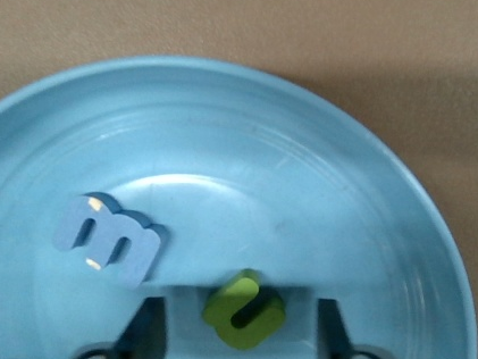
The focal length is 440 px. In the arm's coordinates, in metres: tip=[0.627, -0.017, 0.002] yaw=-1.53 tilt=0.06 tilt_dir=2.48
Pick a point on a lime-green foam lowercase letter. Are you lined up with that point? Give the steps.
Lime-green foam lowercase letter: pixel (244, 310)
Going straight down, the gripper lands at: (239, 336)
Offset right in the picture ~ 0.002 m
Offset up in the picture ~ 0.010 m
Picture right, in the arm's axes = (cos(yaw), sin(yaw)) = (cos(-1.53), sin(-1.53)) = (0.041, -0.999)
Picture up, in the arm's axes = (-sin(yaw), cos(yaw)) = (0.999, 0.041)
Move = offset right * picture right + offset up * picture up = 0.002 * (0.041, -0.999) + 0.010 * (0.999, 0.041) = (0.010, -0.002) m
New position = tip + move = (0.627, -0.017) + (0.010, -0.002) = (0.637, -0.019) m
Distance to move = sqrt(0.010**2 + (-0.002)**2) = 0.010 m
Lined up (within 0.02 m)? 0.010 < 0.02, so yes
